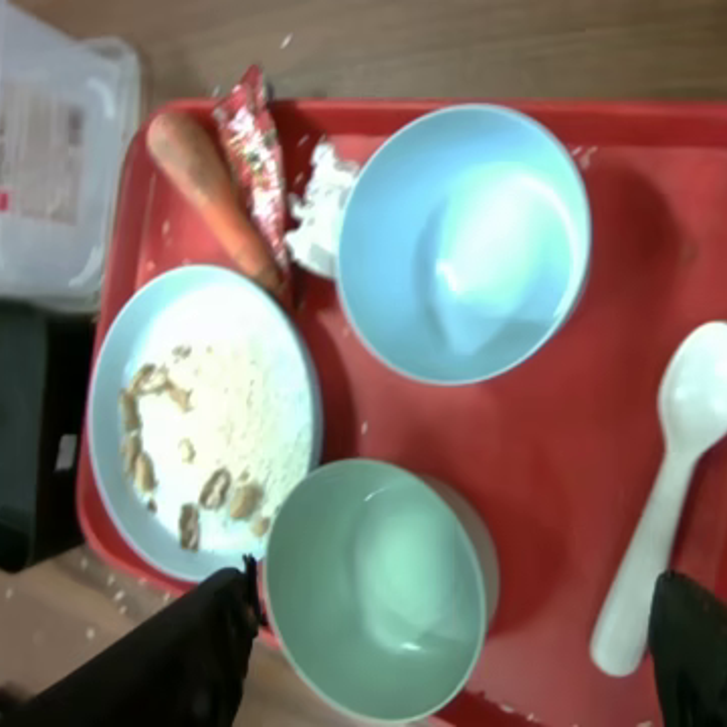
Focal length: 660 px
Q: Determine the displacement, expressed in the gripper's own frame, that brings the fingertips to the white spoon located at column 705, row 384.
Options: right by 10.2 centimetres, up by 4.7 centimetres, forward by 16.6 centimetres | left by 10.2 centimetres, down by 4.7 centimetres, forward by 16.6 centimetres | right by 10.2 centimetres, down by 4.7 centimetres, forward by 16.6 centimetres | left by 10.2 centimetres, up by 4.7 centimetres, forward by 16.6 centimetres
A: right by 10.2 centimetres, down by 4.7 centimetres, forward by 16.6 centimetres
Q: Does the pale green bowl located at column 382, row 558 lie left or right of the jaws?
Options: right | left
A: left
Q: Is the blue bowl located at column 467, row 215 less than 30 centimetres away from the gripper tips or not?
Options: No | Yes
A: Yes
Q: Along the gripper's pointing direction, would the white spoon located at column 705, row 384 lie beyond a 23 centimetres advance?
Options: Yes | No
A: No
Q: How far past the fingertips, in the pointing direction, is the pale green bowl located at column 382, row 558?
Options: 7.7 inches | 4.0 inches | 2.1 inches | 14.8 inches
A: 7.7 inches
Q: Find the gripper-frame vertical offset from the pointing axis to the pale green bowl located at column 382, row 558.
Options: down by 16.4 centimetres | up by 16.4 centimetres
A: down by 16.4 centimetres
